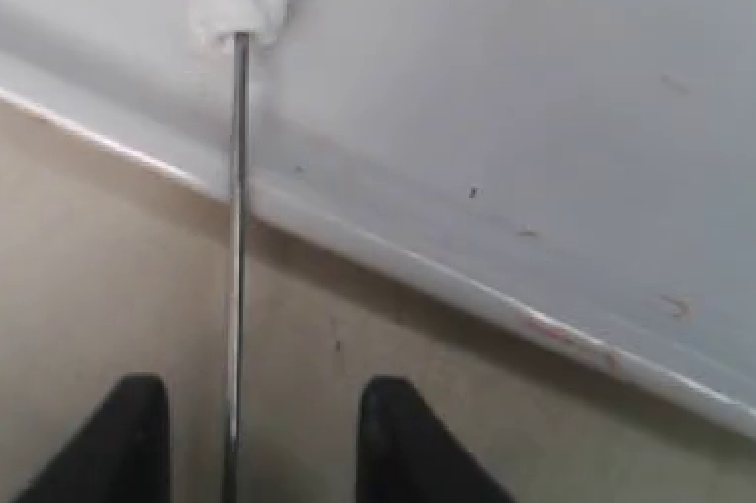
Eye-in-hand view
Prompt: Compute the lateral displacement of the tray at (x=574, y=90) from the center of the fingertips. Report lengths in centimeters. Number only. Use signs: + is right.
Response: +5.4

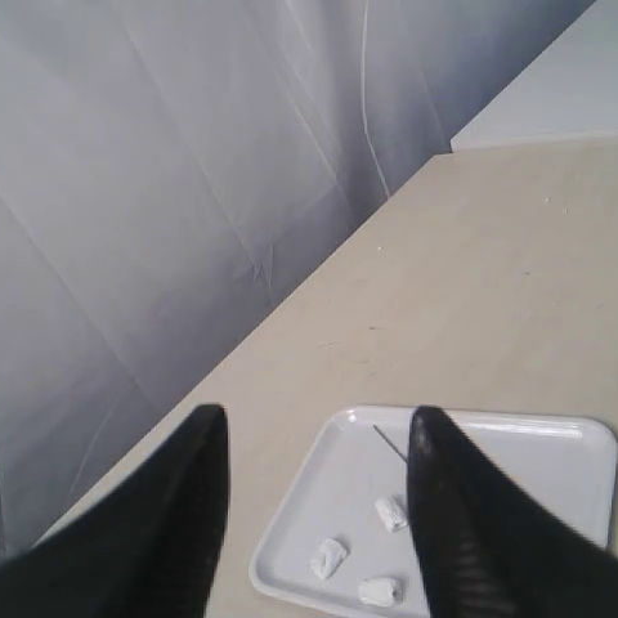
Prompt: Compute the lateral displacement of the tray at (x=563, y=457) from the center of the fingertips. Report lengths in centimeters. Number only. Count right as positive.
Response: +19.1

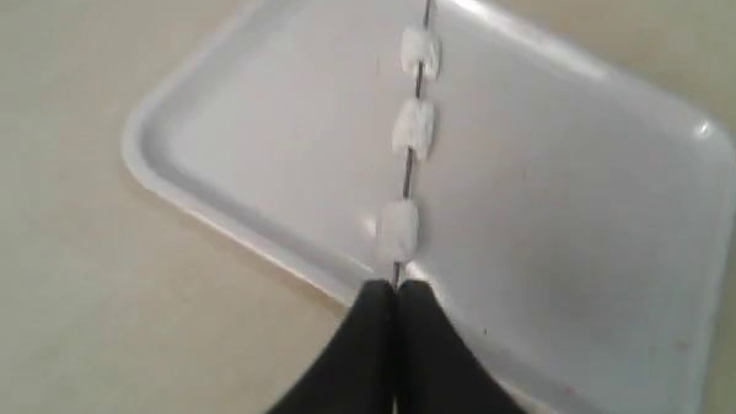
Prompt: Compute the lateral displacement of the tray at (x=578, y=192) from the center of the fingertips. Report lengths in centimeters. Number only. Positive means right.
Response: +9.0

